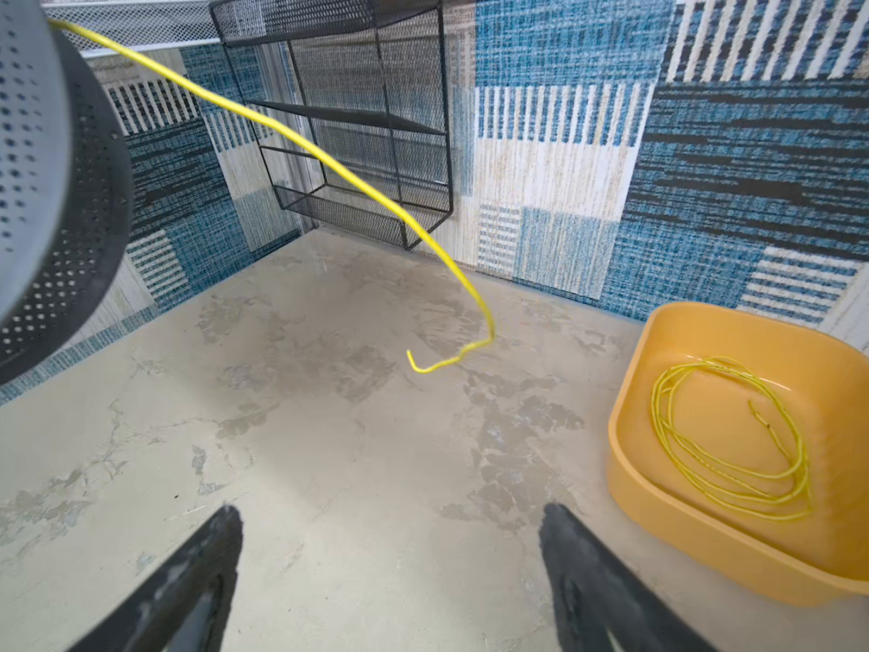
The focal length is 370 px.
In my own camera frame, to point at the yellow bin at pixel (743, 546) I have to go down.
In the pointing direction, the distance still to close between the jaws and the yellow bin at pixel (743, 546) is three inches.
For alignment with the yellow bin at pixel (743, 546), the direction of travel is right.
